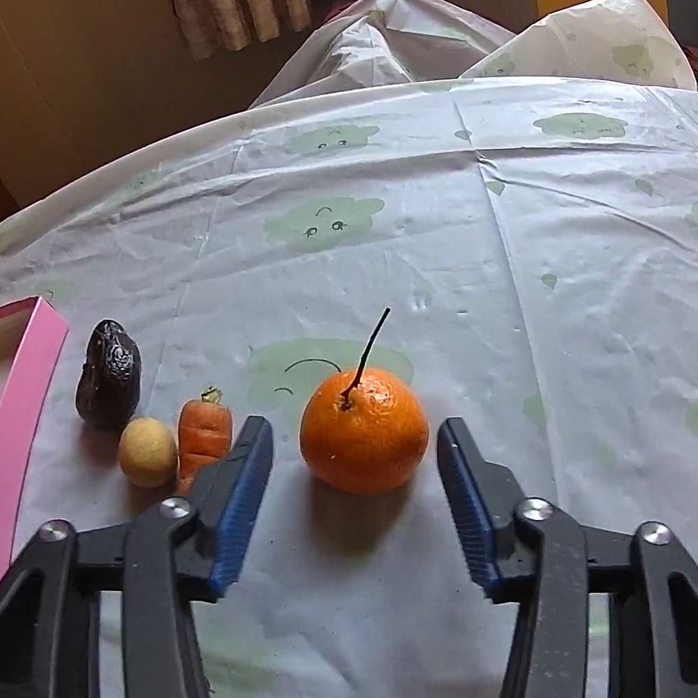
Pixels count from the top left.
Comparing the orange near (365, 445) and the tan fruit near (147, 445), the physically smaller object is the tan fruit.
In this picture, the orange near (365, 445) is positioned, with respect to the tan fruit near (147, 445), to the right.
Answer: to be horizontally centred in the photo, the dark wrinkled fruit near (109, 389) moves right.
